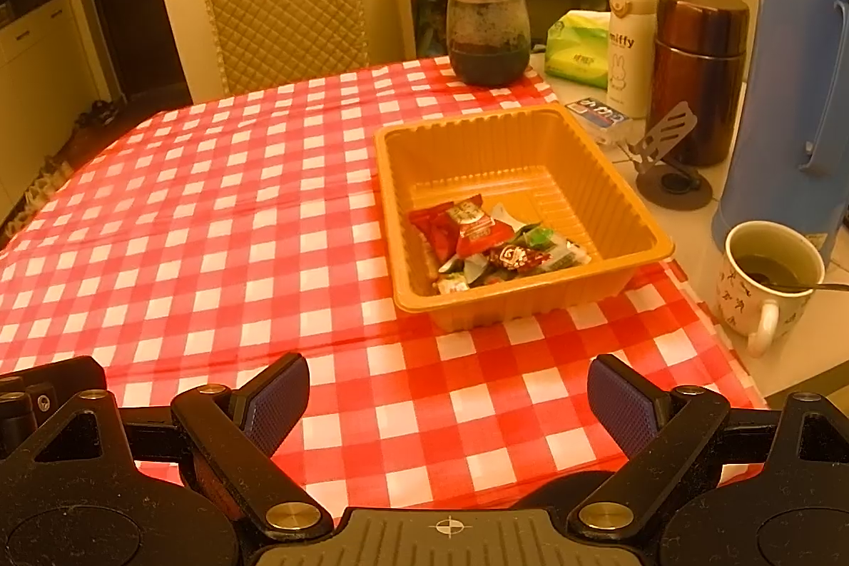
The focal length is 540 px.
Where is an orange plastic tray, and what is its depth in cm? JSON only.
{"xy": [601, 176], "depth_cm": 48.2}
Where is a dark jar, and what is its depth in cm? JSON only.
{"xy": [488, 30], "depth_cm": 73.0}
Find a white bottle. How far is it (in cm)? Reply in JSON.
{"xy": [629, 41], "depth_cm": 62.2}
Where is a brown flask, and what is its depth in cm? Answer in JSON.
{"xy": [700, 69], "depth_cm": 52.2}
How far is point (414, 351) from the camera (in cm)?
41.2
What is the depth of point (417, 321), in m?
0.438
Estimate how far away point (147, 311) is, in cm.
46.8
